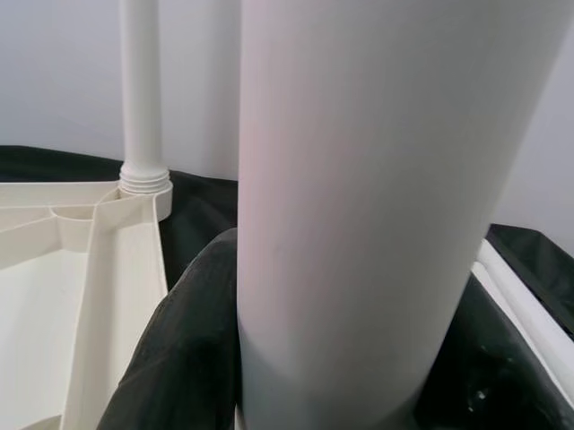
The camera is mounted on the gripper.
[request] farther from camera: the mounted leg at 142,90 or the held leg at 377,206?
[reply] the mounted leg
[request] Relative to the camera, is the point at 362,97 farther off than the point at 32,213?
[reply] no
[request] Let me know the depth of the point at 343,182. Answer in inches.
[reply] 2.0 inches
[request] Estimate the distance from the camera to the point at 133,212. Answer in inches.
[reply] 15.3 inches
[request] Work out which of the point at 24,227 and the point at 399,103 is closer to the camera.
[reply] the point at 399,103
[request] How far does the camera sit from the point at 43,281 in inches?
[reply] 12.2 inches
